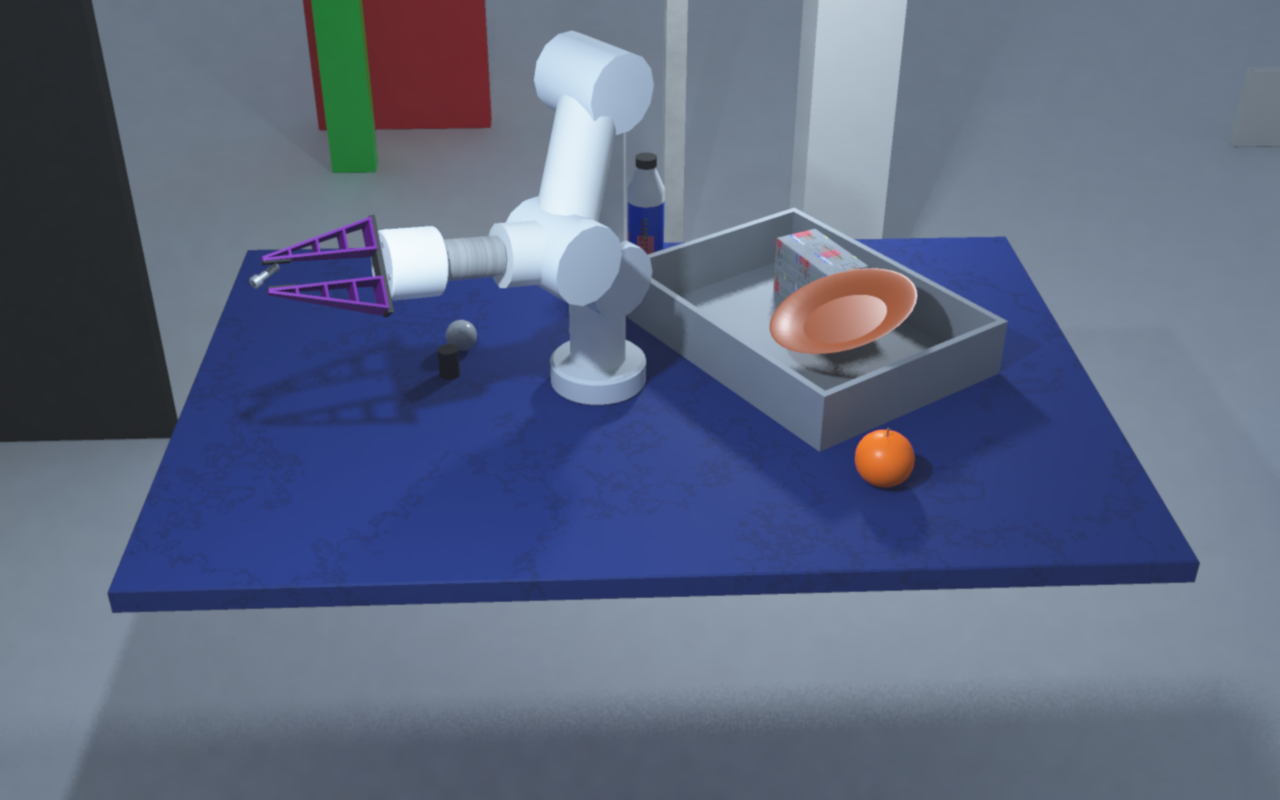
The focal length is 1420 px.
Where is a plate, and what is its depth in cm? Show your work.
Pixel: (843, 311)
Opposite edges: (771, 335), (914, 287)
Size in the image = √((914 - 771)² + (335 - 287)²) = 151 px
True size ≈ 18.4 cm
Distance from the camera = focal length · true size / size in the image = 1420 · 18.4 / 151 = 173.0 cm
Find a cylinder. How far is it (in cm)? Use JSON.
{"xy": [448, 362], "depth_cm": 175.4}
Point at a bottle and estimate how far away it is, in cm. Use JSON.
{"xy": [646, 205], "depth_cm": 197.1}
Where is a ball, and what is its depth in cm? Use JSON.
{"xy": [461, 334], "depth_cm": 180.1}
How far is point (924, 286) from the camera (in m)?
1.836
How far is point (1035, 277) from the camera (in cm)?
344.6
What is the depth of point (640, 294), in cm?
167.9
